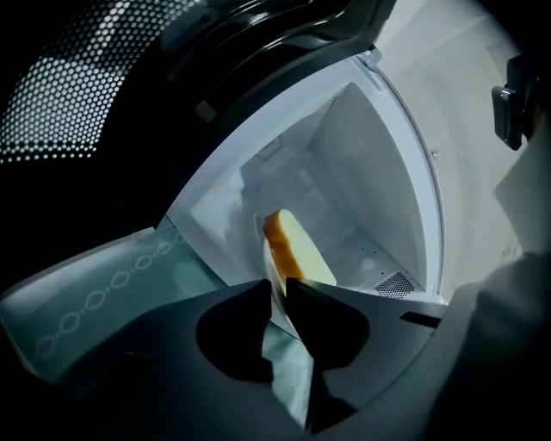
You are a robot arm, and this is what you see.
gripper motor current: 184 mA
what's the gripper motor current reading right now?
the gripper motor current is 184 mA.
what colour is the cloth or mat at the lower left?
it's a pale teal green.
How far is the spot at pixel [281, 200] from where the picture was taken? Report lengths in cm. Tell me briefly.
I'd say 35.8 cm.
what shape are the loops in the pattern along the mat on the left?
they're rounded ovals, linked in a chain.
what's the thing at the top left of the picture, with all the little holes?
it looks like a perforated mesh panel on a dark microwave-style door.
